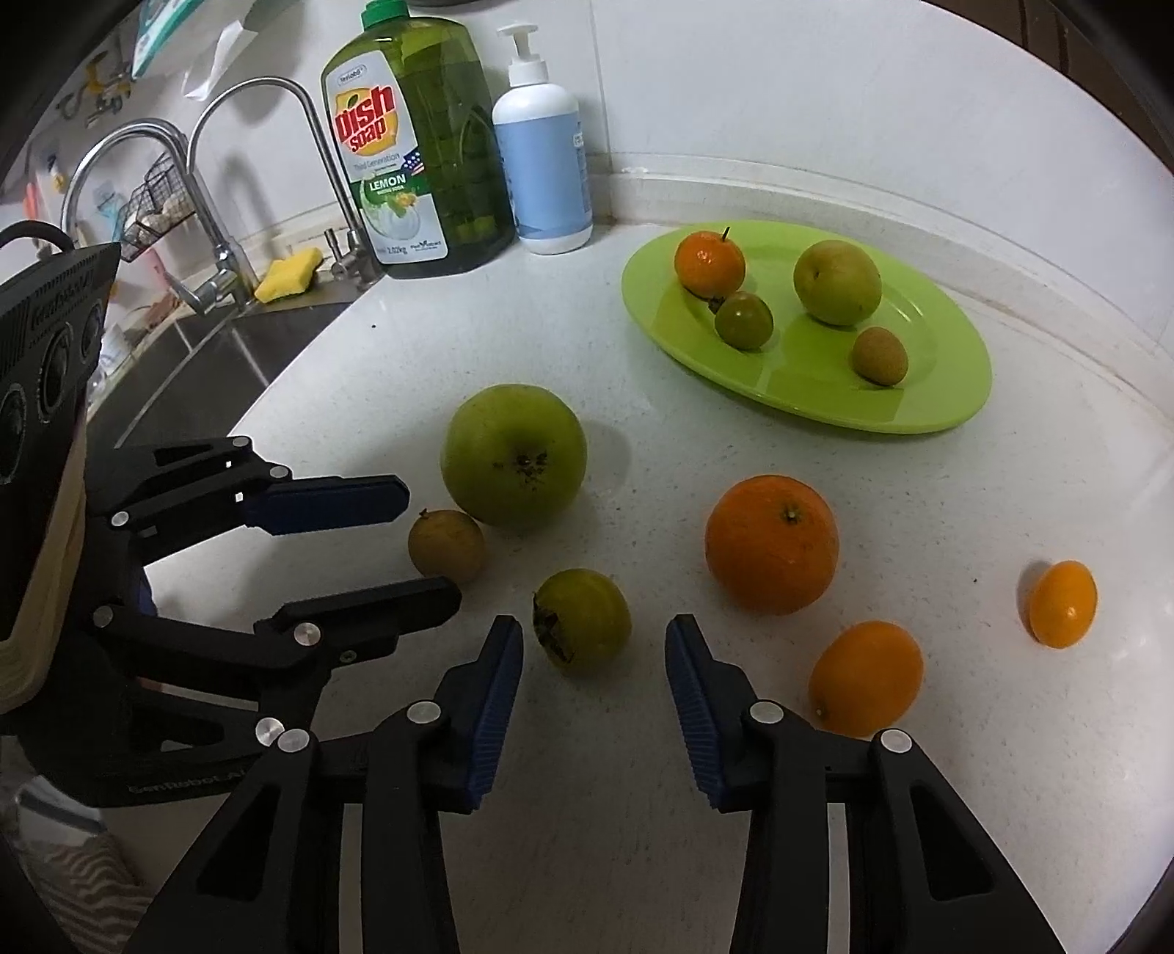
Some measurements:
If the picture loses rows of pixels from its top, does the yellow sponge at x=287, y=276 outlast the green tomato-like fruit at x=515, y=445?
no
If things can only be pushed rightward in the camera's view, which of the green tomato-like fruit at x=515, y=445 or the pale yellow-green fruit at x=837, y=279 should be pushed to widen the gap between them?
the pale yellow-green fruit
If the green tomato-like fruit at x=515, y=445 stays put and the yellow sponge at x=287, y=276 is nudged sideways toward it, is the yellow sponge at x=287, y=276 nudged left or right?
right
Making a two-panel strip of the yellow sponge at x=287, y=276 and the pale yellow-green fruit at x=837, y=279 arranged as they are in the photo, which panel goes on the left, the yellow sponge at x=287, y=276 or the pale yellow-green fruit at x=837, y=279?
the yellow sponge
